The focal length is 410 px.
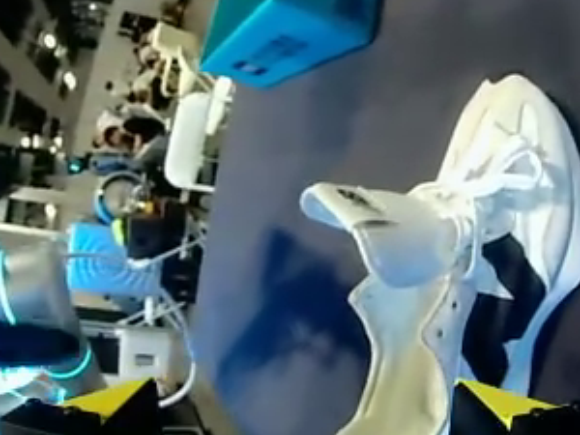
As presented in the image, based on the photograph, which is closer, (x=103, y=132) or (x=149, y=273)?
(x=149, y=273)

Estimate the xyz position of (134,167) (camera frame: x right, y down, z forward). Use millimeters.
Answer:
(-1351, -444, 3340)

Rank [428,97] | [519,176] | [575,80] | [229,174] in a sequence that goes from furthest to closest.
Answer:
[229,174]
[428,97]
[575,80]
[519,176]

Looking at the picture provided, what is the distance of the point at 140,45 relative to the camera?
6.22 m

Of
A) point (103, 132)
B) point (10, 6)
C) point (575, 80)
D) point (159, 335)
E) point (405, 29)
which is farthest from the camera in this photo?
point (10, 6)

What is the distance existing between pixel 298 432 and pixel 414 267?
411 mm

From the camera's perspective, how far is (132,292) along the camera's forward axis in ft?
10.41

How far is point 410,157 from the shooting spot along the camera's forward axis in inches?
15.43

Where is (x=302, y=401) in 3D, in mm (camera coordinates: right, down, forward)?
(15, 241, 496)

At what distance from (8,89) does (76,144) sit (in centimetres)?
182.5

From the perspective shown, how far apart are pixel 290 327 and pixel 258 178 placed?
30.4cm

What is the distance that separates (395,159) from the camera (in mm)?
412

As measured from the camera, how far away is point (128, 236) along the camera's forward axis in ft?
8.73

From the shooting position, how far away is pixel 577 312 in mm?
214

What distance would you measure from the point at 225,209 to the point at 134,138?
4.37 m

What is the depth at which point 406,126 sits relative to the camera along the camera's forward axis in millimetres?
402

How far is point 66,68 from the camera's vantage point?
6339 mm

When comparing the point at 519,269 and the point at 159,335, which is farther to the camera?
the point at 159,335

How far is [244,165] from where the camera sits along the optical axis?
830mm

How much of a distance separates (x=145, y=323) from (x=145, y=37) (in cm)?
475.6

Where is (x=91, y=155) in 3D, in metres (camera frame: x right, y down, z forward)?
(-1.754, -0.560, 3.276)

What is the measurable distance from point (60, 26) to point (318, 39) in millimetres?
7782
